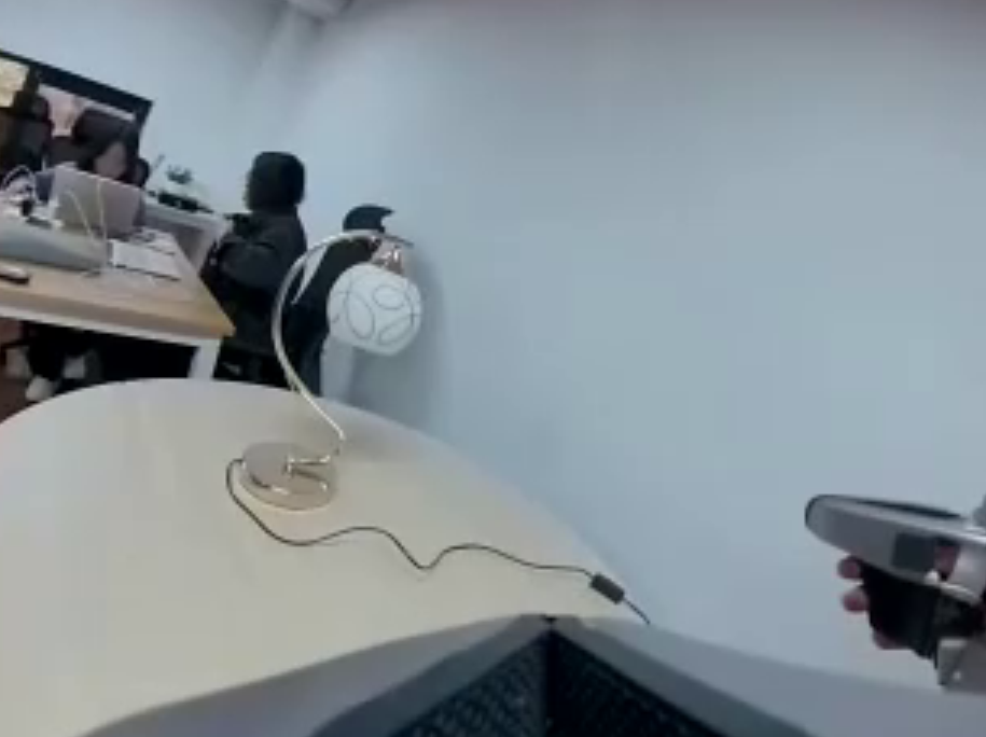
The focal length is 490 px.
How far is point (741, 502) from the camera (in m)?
1.044
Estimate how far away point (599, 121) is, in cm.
137.9
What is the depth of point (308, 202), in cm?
245.0
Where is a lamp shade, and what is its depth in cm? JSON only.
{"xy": [373, 308], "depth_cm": 59.1}
